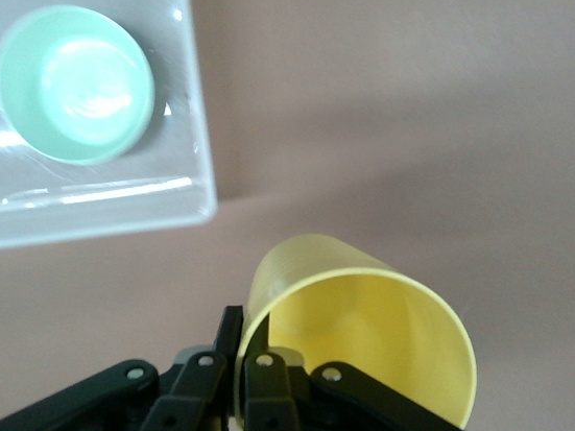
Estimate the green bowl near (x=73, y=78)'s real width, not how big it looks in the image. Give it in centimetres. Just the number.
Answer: 13.5
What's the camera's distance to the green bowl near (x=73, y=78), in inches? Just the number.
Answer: 13.9
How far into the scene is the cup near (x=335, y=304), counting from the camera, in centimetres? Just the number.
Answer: 21.7
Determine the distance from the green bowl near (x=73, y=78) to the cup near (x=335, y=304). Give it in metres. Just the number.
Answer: 0.296
